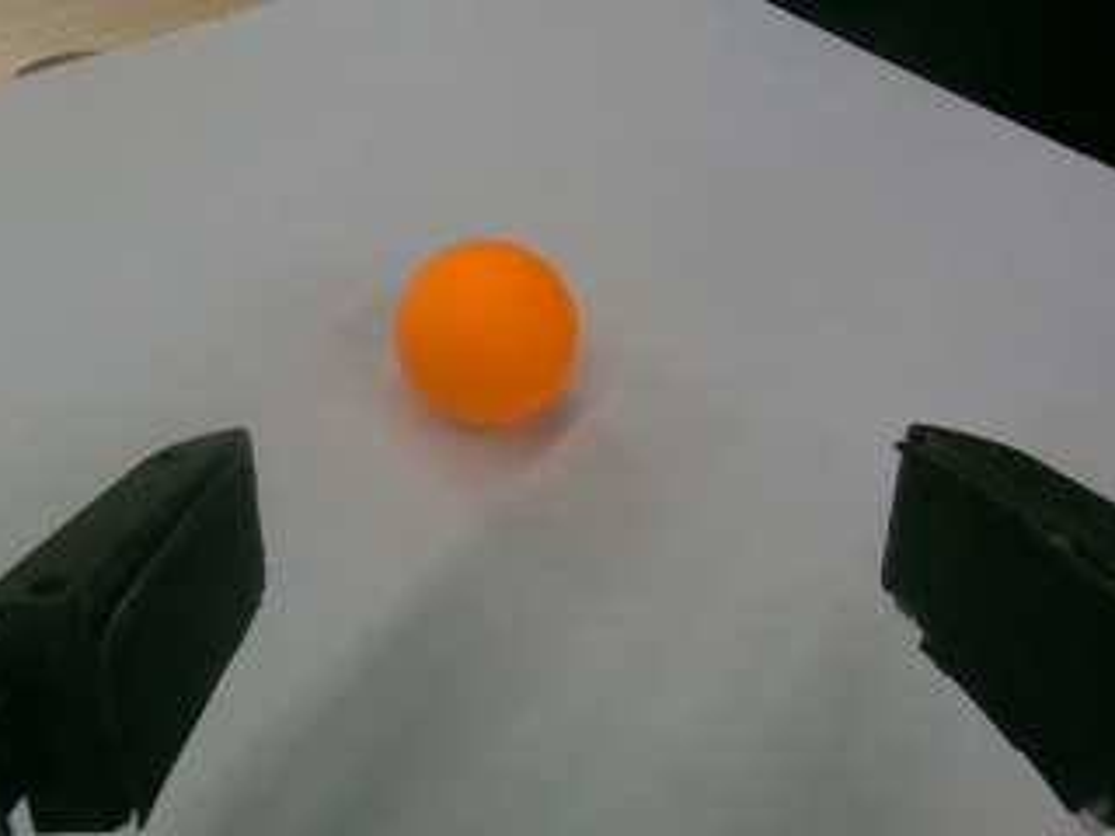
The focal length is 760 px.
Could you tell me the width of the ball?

~1.5in.

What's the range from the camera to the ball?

~5.9in.

